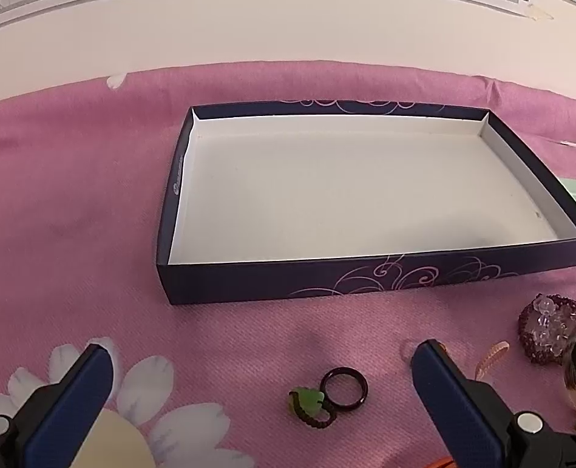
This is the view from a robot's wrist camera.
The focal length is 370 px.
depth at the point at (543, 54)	37 centimeters
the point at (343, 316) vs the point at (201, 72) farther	the point at (201, 72)
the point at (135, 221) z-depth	24 centimeters
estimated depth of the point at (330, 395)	16 centimeters
